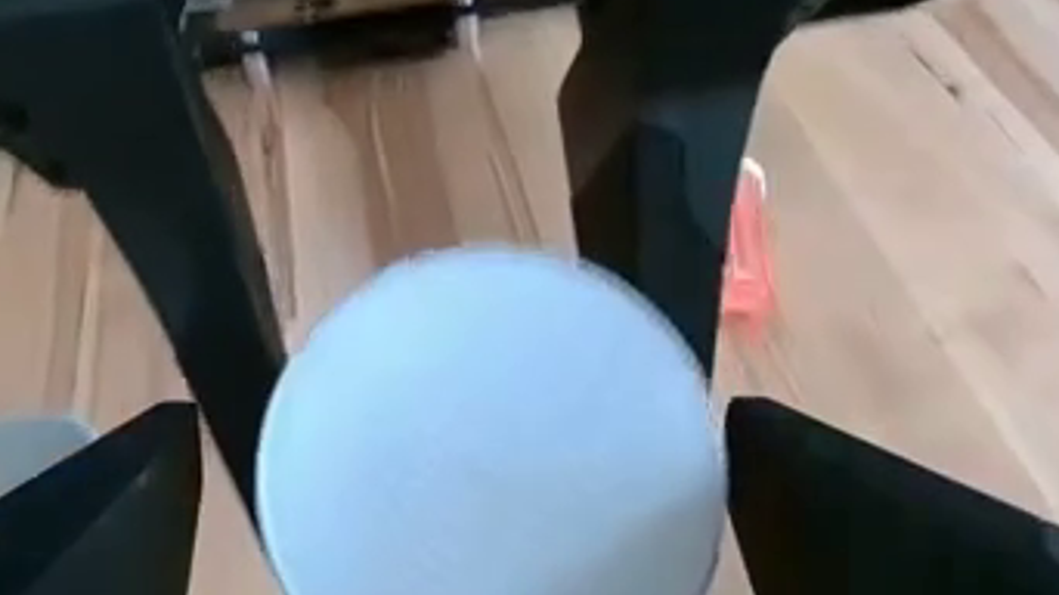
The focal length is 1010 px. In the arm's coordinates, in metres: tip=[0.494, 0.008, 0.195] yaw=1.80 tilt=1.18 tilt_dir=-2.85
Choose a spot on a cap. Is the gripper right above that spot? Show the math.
Cap: pixel (490, 484)
Where the gripper would land: (480, 433)
Offset right in the image ≈ 0.000 m
Offset up in the image ≈ -0.011 m
Image right, in the arm's axes = (cos(yaw), sin(yaw)) = (cos(1.80), sin(1.80)) = (-0.227, 0.974)
Image up, in the arm's axes = (-sin(yaw), cos(yaw)) = (-0.974, -0.227)
Move = offset right × image right + offset up × image up = 0.000 × (-0.227, 0.974) + (-0.011) × (-0.974, -0.227) = (0.011, 0.002) m
New position = tip + move = (0.494, 0.008) + (0.011, 0.002) = (0.505, 0.010) m
Length of the move = √(0.011² + 0.002²) = 0.011 m
Lined up (within 0.02 m)? 0.011 < 0.02, so yes
